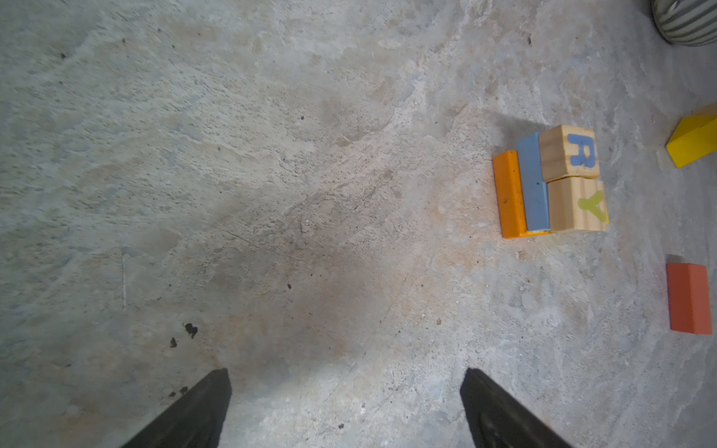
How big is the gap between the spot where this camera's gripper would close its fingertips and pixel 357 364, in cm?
5.4

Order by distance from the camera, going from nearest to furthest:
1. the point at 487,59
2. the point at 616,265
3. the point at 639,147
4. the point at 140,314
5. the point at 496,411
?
the point at 496,411, the point at 140,314, the point at 487,59, the point at 616,265, the point at 639,147

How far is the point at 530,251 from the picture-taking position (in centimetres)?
19.4

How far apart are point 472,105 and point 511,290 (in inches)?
5.24

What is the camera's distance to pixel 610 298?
219 millimetres

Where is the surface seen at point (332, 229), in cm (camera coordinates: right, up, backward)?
(-0.8, 0.5, -14.8)

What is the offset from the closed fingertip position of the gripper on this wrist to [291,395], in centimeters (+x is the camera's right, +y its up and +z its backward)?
(-2.8, -2.7, -3.9)

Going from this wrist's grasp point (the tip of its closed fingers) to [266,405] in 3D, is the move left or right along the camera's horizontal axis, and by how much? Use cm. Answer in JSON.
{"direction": "left", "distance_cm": 4.0}

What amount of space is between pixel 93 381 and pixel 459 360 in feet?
0.64

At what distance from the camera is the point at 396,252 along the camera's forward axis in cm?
15.9

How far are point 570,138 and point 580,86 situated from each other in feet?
0.45

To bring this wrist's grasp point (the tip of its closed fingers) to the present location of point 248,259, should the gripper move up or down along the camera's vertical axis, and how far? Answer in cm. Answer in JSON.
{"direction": "up", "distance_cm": 4.1}

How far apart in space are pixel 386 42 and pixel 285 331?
186mm

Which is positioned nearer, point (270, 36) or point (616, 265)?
point (270, 36)

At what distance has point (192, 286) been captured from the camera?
12.4cm

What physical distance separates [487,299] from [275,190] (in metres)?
0.16

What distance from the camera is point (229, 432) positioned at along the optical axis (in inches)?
4.83

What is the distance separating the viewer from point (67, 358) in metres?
0.11

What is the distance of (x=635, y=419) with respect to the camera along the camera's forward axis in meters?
0.21

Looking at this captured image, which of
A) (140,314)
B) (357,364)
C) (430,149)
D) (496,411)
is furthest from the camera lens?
(430,149)

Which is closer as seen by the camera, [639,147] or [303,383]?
[303,383]

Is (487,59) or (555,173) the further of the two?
(487,59)

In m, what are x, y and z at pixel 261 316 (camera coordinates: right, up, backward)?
(-0.045, -0.038, -0.132)

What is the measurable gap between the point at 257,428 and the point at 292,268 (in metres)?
0.08

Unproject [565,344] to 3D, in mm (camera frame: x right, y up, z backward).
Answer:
(172, -78, -197)

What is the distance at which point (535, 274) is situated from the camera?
0.636ft

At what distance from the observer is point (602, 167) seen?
9.11 inches
